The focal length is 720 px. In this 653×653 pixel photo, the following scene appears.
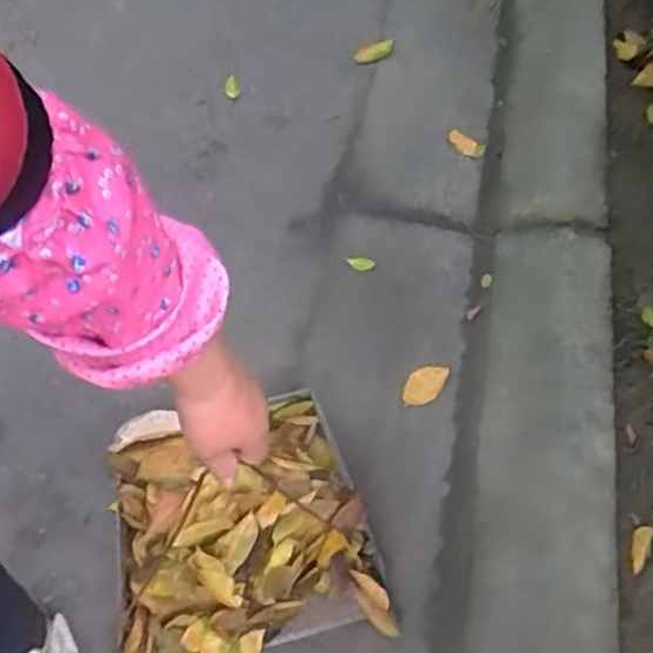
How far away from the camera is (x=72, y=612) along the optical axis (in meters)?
1.002

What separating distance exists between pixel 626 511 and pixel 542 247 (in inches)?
19.30

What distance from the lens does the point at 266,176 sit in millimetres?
1433

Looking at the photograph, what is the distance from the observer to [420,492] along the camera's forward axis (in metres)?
1.124

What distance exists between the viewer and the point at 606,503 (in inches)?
42.06

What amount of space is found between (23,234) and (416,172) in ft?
4.120

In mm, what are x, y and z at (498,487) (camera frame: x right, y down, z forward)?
(272, 252, 1123)

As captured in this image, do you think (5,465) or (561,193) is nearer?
(5,465)

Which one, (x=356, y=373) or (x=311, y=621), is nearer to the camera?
(x=311, y=621)

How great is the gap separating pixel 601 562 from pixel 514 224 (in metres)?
0.650

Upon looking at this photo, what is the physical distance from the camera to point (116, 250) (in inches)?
12.78

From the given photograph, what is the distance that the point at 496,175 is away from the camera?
61.51 inches

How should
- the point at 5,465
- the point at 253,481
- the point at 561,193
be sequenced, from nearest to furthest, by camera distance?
1. the point at 253,481
2. the point at 5,465
3. the point at 561,193

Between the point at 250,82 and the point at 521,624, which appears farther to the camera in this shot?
the point at 250,82

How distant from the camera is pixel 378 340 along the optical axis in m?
1.253

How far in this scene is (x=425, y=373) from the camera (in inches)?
48.24

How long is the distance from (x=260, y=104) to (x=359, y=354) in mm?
626

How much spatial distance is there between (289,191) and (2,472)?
710 mm

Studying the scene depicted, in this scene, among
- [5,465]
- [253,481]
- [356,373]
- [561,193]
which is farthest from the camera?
[561,193]

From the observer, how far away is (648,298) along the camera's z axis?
137.3 centimetres

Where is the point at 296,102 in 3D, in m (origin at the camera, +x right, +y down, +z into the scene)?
(-0.063, -0.482, 1.537)

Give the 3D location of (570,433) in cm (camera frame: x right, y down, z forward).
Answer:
(39.5, 17.3, 114.6)

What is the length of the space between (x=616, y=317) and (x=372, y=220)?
18.68 inches
